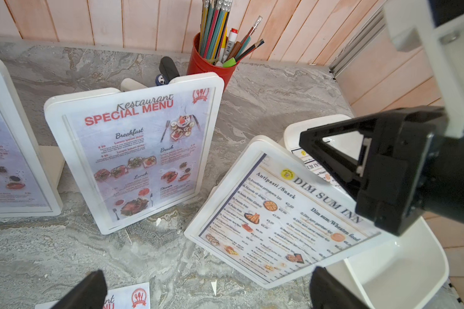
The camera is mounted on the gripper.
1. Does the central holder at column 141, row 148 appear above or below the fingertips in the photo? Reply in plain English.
The central holder at column 141, row 148 appears above the fingertips in the photo.
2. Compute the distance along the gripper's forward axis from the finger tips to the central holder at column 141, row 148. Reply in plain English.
Estimated 14.8 cm.
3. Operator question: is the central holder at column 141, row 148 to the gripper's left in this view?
Yes
